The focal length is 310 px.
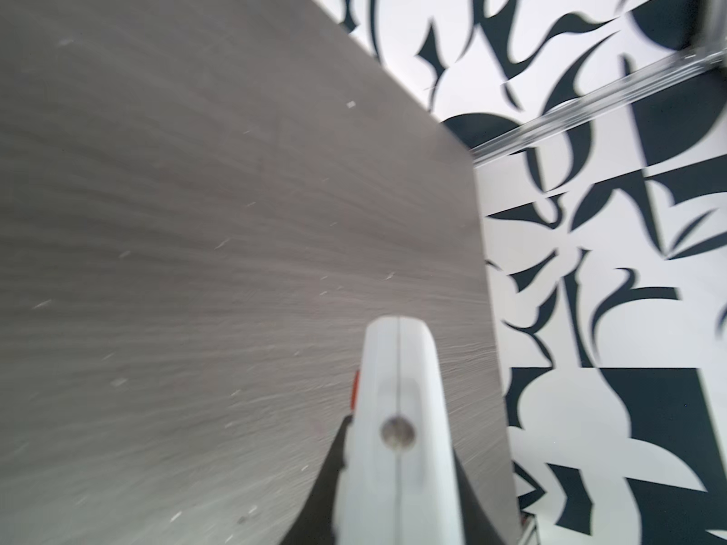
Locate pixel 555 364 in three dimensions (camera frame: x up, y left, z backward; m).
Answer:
(-0.168, -0.379, -0.578)

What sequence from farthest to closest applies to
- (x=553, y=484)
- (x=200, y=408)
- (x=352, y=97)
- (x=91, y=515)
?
(x=553, y=484) > (x=352, y=97) > (x=200, y=408) > (x=91, y=515)

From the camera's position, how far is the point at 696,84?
46.6 cm

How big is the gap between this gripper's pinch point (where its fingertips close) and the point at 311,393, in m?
0.197

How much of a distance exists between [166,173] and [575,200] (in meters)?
0.673

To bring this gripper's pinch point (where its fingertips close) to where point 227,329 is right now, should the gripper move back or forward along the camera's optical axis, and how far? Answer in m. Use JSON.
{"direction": "forward", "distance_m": 0.141}

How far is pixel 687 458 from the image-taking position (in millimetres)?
439

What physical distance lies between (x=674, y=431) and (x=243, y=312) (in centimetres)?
65.4

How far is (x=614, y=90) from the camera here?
20.92 inches

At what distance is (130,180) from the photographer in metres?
0.209

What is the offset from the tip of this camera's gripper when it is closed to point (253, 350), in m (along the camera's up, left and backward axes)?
(-0.009, 0.092, -0.152)

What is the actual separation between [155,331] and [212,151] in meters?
0.132

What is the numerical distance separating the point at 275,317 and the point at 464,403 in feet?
1.121

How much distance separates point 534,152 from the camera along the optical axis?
25.32 inches

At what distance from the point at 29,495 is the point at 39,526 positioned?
15mm

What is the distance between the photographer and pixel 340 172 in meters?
0.351

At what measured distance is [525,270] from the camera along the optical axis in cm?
63.4

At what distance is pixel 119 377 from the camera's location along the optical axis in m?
0.191

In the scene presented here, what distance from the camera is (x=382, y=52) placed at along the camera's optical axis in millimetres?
476

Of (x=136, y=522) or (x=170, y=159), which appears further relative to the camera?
(x=170, y=159)

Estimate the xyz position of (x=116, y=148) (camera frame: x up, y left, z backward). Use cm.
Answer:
(7.4, 15.7, -20.6)

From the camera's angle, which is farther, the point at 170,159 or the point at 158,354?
the point at 170,159

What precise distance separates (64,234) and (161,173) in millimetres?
64

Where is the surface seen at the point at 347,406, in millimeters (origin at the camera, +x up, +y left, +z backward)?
(-122, 13, -305)

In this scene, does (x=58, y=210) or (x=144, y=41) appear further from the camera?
(x=144, y=41)

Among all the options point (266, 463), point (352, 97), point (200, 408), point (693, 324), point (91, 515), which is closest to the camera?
point (91, 515)

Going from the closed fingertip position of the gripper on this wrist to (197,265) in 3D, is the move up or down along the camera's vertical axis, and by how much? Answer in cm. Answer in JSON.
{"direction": "up", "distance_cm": 5.3}
